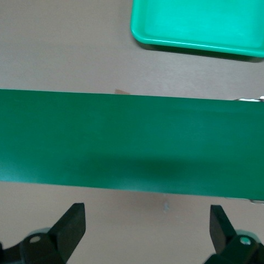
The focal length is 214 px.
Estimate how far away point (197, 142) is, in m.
0.323
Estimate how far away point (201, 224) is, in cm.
40.5
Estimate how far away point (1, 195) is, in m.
0.421
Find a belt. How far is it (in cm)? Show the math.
Location: (145, 143)
Edges: (144, 191), (149, 96)
Size in the image = √((149 − 144)² + (191 − 96)²) = 95 px
True size ≈ 14.6 cm
Distance = focal length × true size / size in the image = 214 × 14.6 / 95 = 32.9 cm
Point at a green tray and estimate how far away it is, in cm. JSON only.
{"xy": [206, 24], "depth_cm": 37.5}
